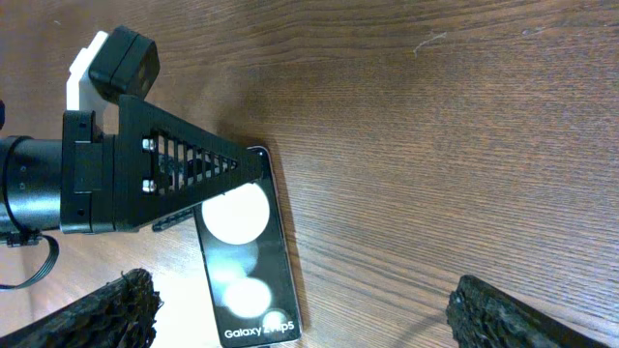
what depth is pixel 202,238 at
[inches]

10.4 inches

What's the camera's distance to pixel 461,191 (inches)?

7.1 inches

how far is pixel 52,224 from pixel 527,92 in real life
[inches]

10.5 inches

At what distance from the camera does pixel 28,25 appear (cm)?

52.5 centimetres

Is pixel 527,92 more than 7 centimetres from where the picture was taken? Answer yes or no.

yes

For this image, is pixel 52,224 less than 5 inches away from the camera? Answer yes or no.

no

